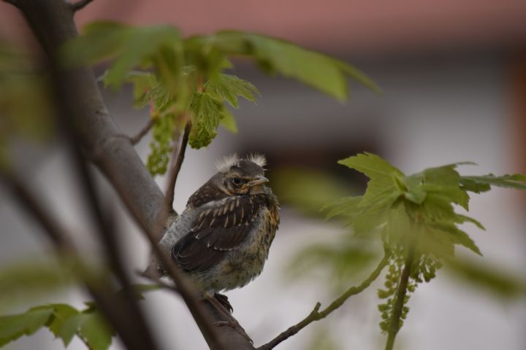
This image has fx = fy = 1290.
Ignore everything else; how wide is the bird perched on branch at 225,227? Answer: That'd be about 7.2 centimeters.
